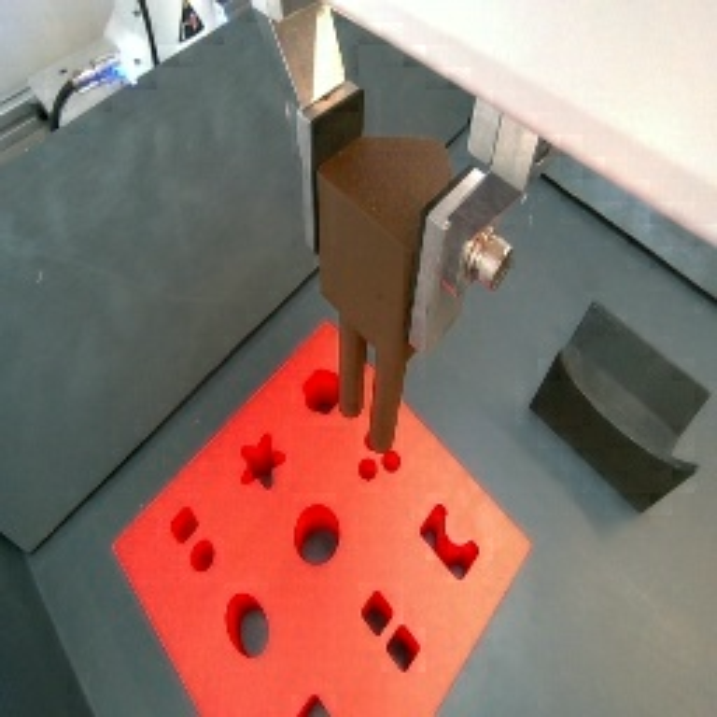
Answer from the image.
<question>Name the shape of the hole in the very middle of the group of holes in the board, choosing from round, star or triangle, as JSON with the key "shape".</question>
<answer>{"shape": "round"}</answer>
<question>Is pixel x=309, y=278 nearer the camera than the red board at pixel x=326, y=533 is? Yes or no?</question>
<answer>No.</answer>
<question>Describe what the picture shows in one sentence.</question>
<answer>A robot gripper holds a brown block with prongs above a red board with variously shaped holes, while a dark block with a curved cutout rests on the grey surface to the right.</answer>
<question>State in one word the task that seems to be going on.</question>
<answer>Insertion</answer>
<question>Distance between the red board at pixel x=326, y=533 and pixel x=547, y=29 please
Reply in plain English.</question>
<answer>345 millimetres or so.</answer>
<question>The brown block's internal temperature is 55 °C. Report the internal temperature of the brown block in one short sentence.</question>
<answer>The brown block's internal temperature is 55 °C.</answer>
